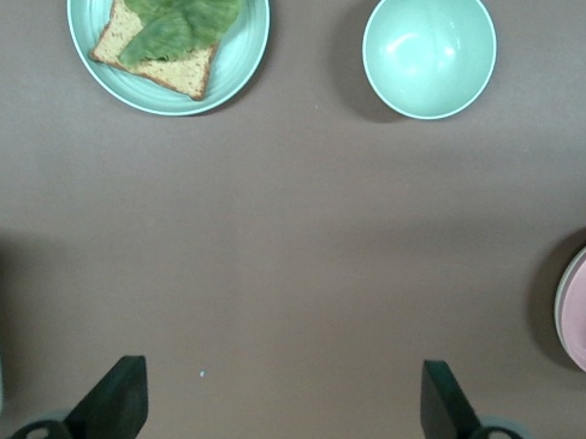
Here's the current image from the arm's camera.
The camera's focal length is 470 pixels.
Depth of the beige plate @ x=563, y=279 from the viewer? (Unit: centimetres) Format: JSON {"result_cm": 53.0}
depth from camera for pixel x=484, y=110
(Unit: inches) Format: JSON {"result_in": 20.1}
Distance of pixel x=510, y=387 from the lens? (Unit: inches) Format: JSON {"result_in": 22.8}
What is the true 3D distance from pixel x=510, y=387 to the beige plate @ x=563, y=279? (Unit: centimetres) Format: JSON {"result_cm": 15.6}
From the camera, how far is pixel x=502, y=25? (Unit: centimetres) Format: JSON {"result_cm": 49.3}
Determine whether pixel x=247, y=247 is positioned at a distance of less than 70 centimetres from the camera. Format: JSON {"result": true}
